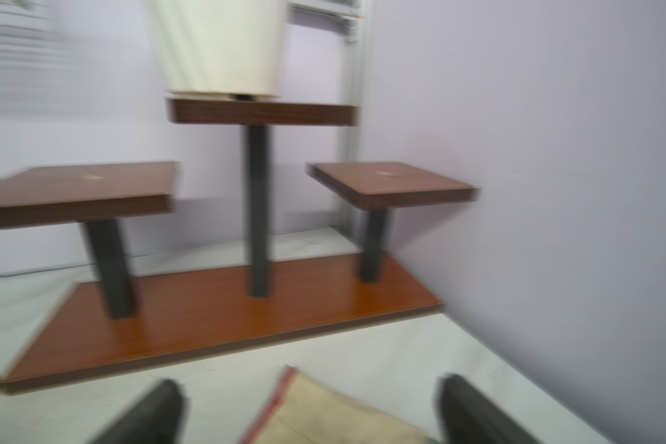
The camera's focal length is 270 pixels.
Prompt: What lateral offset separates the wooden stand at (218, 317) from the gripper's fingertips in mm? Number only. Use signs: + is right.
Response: -108

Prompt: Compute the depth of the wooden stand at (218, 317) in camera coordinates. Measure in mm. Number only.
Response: 324

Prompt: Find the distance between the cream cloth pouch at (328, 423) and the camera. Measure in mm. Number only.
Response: 224

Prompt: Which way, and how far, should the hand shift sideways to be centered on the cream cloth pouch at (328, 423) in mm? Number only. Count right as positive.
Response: 16

